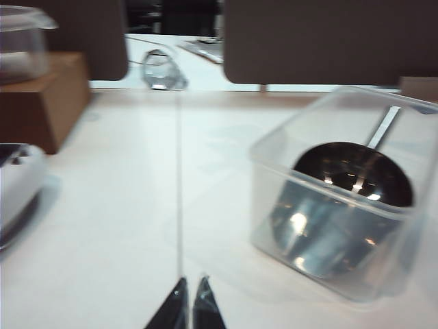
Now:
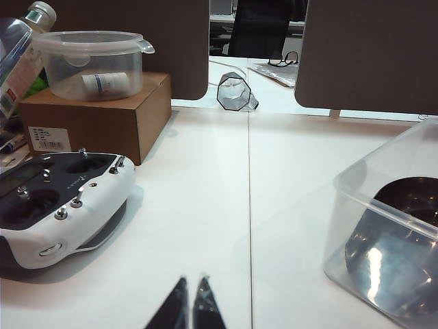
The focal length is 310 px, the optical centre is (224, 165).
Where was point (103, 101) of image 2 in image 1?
[3, 84]
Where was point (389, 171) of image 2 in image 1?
[309, 139]
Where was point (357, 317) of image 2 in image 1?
[284, 281]
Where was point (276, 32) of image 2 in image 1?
[206, 9]
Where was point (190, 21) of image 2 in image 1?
out of view
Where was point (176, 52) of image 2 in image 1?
[90, 27]
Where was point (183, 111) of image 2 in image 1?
[106, 93]
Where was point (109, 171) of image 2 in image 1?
[10, 162]
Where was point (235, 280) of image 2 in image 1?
[164, 264]
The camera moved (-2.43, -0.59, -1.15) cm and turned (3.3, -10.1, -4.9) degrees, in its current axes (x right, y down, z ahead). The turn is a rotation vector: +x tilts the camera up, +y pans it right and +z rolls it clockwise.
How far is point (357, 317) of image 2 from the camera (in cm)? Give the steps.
In image 1: (284, 281)
Lens distortion: small
Without the rotation = (284, 281) rotated by (-3.3, 10.1, 4.9) degrees = (334, 316)
Shift in x = 334 - 357 = -23 px
Pixels from centre = 334 - 224 = 110 px
Depth = (focal length * move right - pixels from centre * move ahead) / shift = (310 * (-2.43) - 110 * (-1.15)) / (-23) = (-753.3 - (-126.5)) / (-23) = -626.8 / (-23) = 27.3 cm
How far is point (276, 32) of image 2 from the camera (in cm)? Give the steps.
In image 1: (206, 9)
Lens distortion: small
Without the rotation = (206, 9) rotated by (-3.3, 10.1, 4.9) degrees = (273, 31)
Shift in x = 273 - 276 = -3 px, too small to triangulate
Depth by eye: about 228.4 cm
